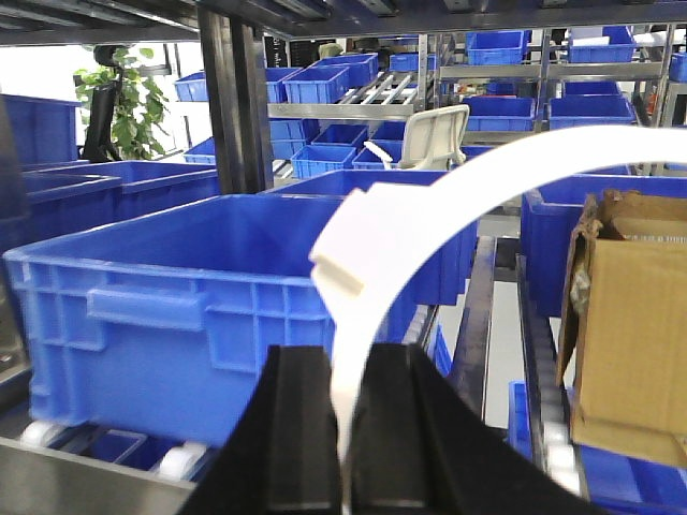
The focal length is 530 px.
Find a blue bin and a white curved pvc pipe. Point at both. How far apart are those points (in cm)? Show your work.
Blue bin: pixel (44, 123), depth ≈ 120.8 cm
White curved pvc pipe: pixel (384, 230), depth ≈ 10.8 cm
Gap across the image ≈ 73.7 cm
Depth gap = 120.8 - 10.8 = 110.0 cm
Total distance = √(gap across the image² + depth gap²) = √(73.7² + 110.0²) = 132.4 cm
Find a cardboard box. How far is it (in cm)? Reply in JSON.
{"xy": [626, 283], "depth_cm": 42.0}
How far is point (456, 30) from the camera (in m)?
0.966
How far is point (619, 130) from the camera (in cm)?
9.5
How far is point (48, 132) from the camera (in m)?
1.222
